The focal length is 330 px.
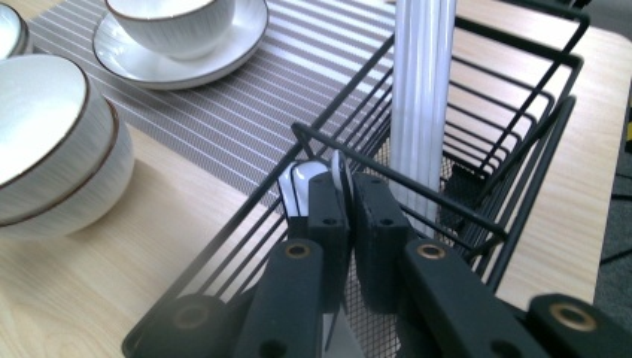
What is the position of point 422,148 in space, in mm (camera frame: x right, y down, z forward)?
(56, -15, 168)

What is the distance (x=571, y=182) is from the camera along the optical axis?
26.4 centimetres

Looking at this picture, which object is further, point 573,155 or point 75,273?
point 573,155

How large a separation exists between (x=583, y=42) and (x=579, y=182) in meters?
0.195

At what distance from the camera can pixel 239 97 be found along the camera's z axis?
1.055ft

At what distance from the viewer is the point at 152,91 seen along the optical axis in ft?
1.083

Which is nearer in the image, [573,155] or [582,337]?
[582,337]

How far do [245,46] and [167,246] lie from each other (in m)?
0.224

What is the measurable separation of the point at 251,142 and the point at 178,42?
0.111 m

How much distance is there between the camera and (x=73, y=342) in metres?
0.211

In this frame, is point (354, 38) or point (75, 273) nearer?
point (75, 273)

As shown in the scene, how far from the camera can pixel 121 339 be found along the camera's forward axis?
8.33 inches

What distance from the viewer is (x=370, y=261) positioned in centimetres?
7.9

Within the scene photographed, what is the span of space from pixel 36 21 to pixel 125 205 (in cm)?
31.7

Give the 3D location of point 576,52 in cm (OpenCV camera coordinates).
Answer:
(28.1, -13.5, 34.6)

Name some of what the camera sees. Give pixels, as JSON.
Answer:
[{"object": "white spoon", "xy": [337, 169]}]

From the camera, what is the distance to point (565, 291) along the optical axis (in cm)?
22.0

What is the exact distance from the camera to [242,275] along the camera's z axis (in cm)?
23.1
